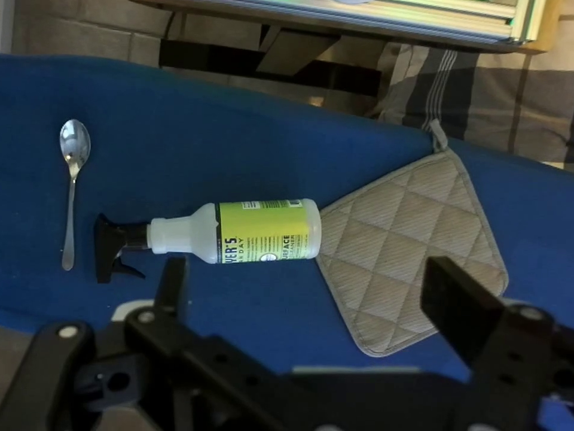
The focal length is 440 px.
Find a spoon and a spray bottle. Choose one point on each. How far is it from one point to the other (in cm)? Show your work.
Spoon: pixel (74, 135), depth ~ 48.1 cm
Spray bottle: pixel (255, 231), depth ~ 46.6 cm
Offset across the image ~ 22.3 cm
Depth offset = 48.1 - 46.6 = 1.5 cm
Total distance = sqrt(offset across the image**2 + depth offset**2) = sqrt(22.3**2 + 1.5**2) = 22.4 cm
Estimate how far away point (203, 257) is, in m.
0.479
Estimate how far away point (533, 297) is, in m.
0.557
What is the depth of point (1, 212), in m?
0.510
